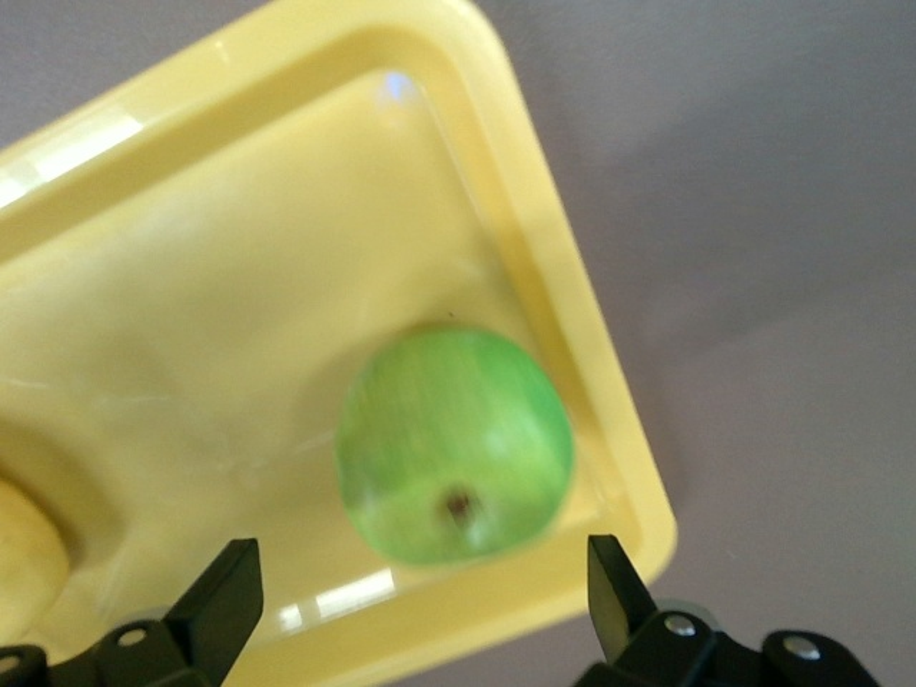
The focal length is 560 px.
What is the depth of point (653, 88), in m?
0.181
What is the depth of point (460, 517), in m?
0.166
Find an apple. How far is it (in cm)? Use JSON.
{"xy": [455, 445], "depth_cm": 15.5}
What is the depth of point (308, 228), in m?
0.190
